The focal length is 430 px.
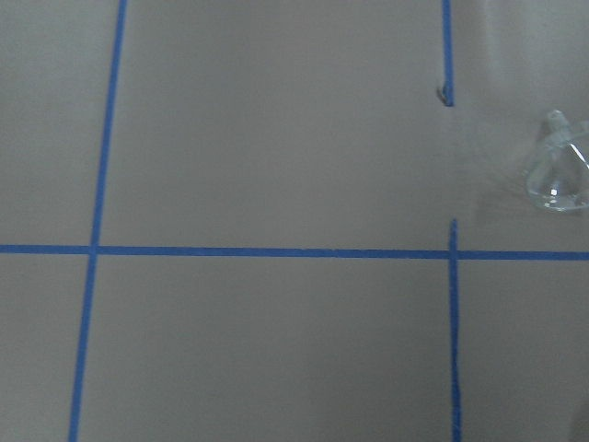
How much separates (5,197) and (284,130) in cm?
31.8

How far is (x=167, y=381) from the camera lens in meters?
0.44

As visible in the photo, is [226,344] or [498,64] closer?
[226,344]

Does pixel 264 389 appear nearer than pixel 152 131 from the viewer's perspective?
Yes

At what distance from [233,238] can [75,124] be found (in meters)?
0.22

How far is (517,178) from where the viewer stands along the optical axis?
0.48 m

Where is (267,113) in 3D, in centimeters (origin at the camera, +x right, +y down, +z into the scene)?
(-3.1, -12.5, 48.7)

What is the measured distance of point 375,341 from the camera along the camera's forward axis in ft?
1.47

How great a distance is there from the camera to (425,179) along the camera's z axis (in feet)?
1.56

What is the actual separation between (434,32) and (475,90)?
85 mm

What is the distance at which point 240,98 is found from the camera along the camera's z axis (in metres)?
0.49

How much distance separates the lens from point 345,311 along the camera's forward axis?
0.45 m

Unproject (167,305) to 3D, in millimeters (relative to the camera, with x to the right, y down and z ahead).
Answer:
(-135, 87, 454)

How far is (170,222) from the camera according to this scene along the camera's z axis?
18.40 inches

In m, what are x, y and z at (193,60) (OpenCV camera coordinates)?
(-0.117, -0.189, 0.496)

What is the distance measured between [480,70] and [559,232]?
20.3cm

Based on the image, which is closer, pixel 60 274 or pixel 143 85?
pixel 60 274

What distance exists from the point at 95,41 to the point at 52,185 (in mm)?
175

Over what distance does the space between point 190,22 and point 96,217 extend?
251 millimetres

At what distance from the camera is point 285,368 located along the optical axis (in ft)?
1.45

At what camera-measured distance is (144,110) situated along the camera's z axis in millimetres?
486
